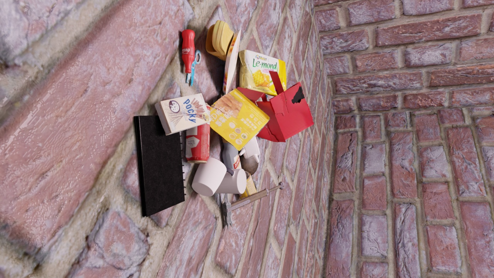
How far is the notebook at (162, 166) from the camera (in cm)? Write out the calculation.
Edges: (156, 115), (164, 209)
Real size ≈ 23.5 cm
Apparent size = √((164 − 156)² + (209 − 115)²) = 94 px
Focal length ≈ 350 px
Distance = focal length × real size ÷ apparent size = 350 × 23.5 ÷ 94 = 87.5 cm
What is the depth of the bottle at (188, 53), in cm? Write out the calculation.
Edges: (188, 29), (188, 73)
Real size ≈ 12.4 cm
Apparent size = 73 − 29 = 44 px
Distance = focal length × real size ÷ apparent size = 350 × 12.4 ÷ 44 = 98.6 cm
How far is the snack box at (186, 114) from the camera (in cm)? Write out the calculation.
Edges: (159, 119), (206, 104)
Real size ≈ 12.6 cm
Apparent size = √((206 − 159)² + (119 − 104)²) = 49 px
Distance = focal length × real size ÷ apparent size = 350 × 12.6 ÷ 49 = 90.0 cm
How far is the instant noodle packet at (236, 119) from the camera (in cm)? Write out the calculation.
Edges: (215, 102), (255, 136)
Real size ≈ 17.0 cm
Apparent size = √((255 − 215)² + (136 − 102)²) = 52 px
Distance = focal length × real size ÷ apparent size = 350 × 17.0 ÷ 52 = 114.4 cm
